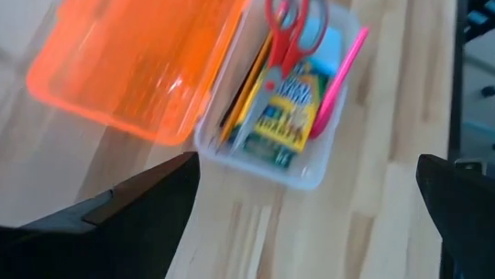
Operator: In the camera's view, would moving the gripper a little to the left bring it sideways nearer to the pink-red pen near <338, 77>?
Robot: no
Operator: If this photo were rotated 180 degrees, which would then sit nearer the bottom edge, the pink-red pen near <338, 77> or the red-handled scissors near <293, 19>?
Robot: the red-handled scissors
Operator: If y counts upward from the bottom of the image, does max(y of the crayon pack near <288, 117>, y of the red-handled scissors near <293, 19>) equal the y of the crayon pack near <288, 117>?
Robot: no
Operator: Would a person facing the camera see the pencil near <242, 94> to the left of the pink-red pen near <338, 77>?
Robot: no
